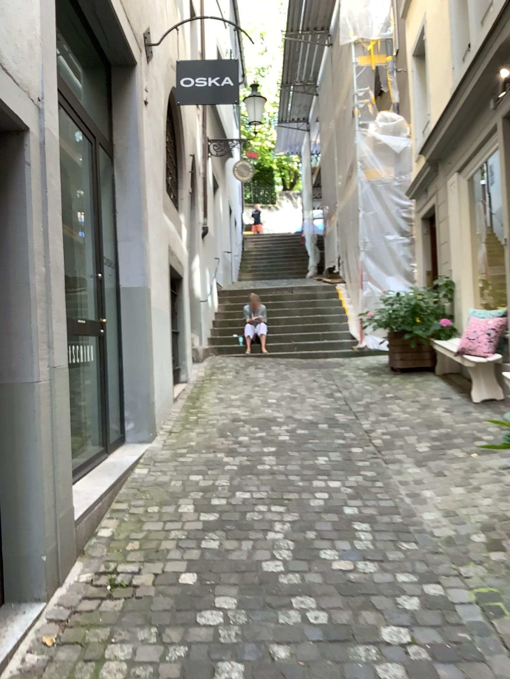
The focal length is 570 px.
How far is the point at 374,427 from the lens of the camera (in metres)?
4.90

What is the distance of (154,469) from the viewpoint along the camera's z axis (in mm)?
3959

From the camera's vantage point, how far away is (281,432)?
4.86 metres

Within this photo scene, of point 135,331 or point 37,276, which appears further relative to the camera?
point 135,331

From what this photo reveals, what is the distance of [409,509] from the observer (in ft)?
10.5

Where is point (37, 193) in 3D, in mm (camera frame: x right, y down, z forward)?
(-917, -603, 2396)

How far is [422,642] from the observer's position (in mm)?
2053

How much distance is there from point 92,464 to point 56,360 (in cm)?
147

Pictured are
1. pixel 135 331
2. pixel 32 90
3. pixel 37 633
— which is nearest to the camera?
pixel 37 633

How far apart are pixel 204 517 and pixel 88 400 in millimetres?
1495

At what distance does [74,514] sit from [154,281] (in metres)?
2.54

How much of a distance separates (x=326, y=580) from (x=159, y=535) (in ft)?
3.00

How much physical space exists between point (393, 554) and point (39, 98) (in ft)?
8.49

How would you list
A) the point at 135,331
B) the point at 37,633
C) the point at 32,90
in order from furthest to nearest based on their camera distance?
the point at 135,331, the point at 32,90, the point at 37,633

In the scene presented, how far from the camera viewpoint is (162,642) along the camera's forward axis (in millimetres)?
2041

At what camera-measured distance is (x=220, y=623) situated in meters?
2.15

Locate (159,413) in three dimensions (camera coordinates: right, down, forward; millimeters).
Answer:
(-816, 644, 4828)

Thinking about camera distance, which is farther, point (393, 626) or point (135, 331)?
point (135, 331)

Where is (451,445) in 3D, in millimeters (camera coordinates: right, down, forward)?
(1444, 800, 4227)

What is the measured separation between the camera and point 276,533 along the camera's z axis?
292 centimetres

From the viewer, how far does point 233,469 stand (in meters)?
3.92

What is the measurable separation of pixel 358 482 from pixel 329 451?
0.69 m
